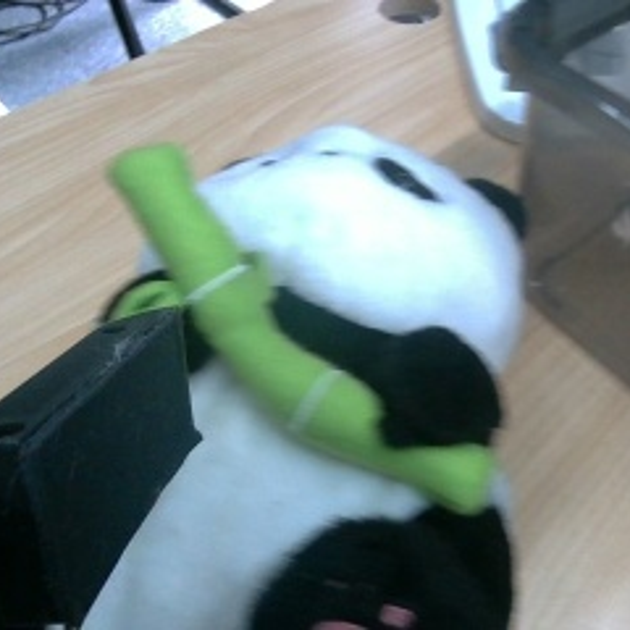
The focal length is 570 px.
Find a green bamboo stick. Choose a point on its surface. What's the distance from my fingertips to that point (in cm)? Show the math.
Where the fingertips would meet: at (442, 353), depth ≈ 11.4 cm
Green bamboo stick: at (271, 345), depth ≈ 14.1 cm
Ahead = object depth - fingertip depth = 14.1 - 11.4 = 2.7 cm
Right of the fingertips ≈ -4.0 cm
Down from the fingertips ≈ 0.0 cm
Distance = sqrt(ahead^2 + right^2 + down^2) = sqrt(2.7^2 + (-4.0)^2 + 0.0^2) = 4.8 cm
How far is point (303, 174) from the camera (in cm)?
17.7
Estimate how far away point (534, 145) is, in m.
0.217
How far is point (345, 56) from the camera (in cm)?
41.4
